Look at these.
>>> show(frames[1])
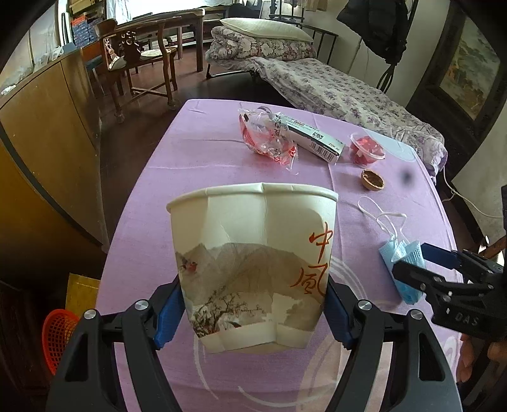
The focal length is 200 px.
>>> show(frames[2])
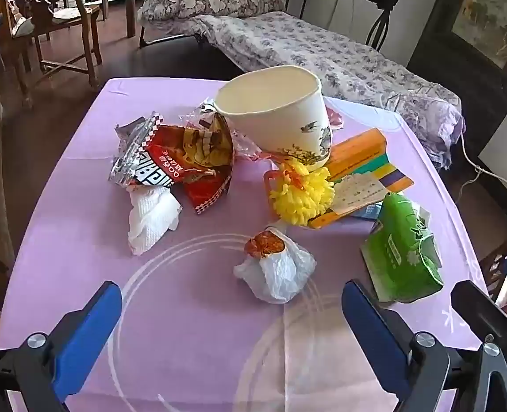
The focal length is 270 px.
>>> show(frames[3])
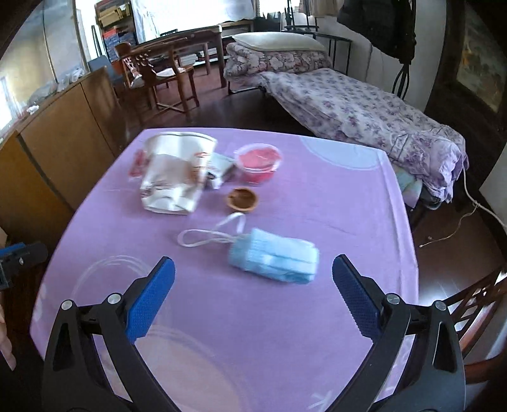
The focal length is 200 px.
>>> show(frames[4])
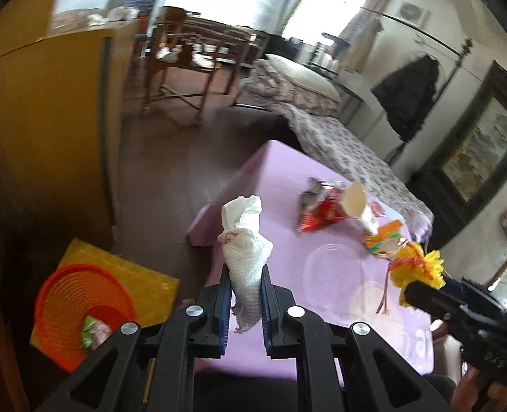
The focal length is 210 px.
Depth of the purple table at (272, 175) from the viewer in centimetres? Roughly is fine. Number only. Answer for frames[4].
41
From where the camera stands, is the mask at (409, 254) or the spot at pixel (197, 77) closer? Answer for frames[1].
mask at (409, 254)
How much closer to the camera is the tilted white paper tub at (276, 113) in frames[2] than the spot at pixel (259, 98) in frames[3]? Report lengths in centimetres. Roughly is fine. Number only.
139
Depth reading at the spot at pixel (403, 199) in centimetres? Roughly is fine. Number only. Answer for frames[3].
50
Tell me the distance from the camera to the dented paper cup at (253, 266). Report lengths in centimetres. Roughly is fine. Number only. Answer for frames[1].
8
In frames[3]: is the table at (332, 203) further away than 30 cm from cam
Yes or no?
No
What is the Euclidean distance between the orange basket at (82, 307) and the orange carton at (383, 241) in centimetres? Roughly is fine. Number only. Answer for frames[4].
69
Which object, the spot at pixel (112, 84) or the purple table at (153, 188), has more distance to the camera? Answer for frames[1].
spot at pixel (112, 84)
